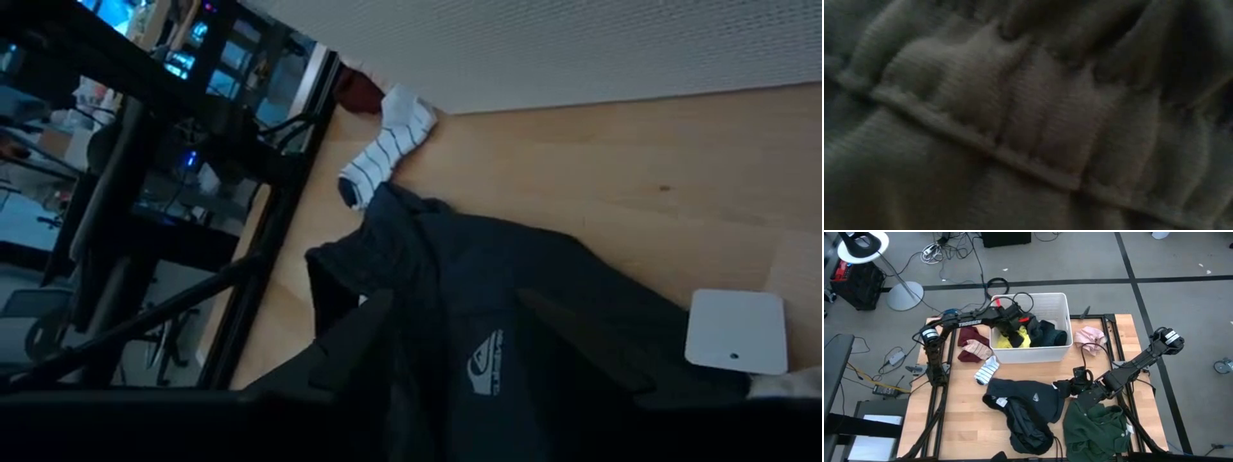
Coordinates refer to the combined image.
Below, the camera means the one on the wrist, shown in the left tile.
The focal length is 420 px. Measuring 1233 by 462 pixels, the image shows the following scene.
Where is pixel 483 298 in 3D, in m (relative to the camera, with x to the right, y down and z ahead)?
(0.048, 0.043, 0.278)

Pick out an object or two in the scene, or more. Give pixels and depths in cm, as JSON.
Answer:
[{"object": "striped sock", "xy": [379, 162], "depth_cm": 47.9}]

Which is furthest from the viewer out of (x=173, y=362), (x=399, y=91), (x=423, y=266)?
(x=173, y=362)

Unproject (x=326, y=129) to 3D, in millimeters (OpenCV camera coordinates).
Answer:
(-133, -164, 650)

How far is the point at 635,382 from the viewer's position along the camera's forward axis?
0.059 meters

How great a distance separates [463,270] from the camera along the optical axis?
309 mm

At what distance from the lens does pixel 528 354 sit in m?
0.094

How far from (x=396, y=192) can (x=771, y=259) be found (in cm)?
29.5

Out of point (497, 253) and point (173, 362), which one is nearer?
point (497, 253)

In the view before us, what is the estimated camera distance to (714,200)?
0.231 metres

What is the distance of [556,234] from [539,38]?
4.93 inches

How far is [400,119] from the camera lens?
460mm

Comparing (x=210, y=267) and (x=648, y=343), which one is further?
(x=210, y=267)

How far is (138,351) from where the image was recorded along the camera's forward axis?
3.413 meters

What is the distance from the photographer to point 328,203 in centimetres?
56.9

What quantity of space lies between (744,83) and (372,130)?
39.5cm

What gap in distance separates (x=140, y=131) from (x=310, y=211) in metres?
0.516

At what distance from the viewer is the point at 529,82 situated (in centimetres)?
30.7
